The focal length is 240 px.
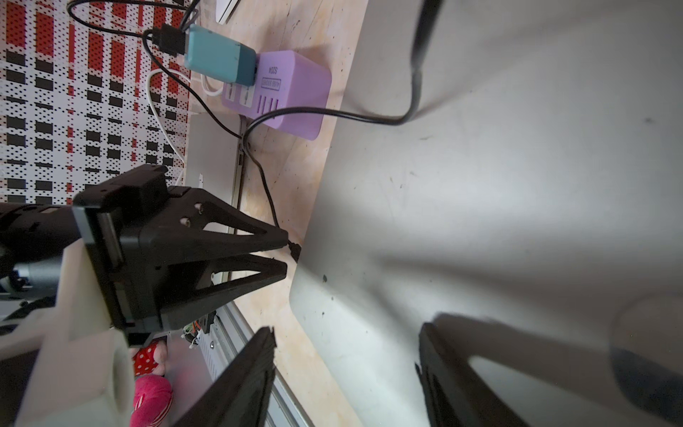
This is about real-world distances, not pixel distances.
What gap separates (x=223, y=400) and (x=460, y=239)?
8.8 cm

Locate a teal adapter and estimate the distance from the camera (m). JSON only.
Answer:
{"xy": [218, 58], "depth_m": 0.178}

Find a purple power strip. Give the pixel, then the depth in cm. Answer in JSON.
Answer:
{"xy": [287, 92], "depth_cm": 15.5}

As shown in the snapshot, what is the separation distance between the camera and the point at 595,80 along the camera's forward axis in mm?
61

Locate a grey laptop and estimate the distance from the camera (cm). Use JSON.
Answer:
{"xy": [480, 185], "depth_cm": 8.2}

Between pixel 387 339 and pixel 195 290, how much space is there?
0.129 metres

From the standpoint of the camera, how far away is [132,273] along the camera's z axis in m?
0.131

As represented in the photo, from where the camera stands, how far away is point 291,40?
209 millimetres

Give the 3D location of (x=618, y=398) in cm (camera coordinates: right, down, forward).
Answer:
(6.9, 4.5, 6.0)

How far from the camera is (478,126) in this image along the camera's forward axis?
8.2 cm

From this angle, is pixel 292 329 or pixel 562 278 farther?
pixel 292 329

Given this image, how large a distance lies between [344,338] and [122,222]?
136 millimetres

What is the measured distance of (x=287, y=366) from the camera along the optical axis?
0.652ft

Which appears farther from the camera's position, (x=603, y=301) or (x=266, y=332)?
(x=266, y=332)

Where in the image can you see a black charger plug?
(295, 251)

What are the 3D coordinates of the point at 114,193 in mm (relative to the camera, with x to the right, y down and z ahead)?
(-122, -8, 127)

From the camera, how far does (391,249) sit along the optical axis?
0.111m

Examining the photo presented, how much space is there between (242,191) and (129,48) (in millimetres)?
558

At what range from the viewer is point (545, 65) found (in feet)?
0.225

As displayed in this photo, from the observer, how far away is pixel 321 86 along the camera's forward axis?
6.44 inches

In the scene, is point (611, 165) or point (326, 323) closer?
point (611, 165)
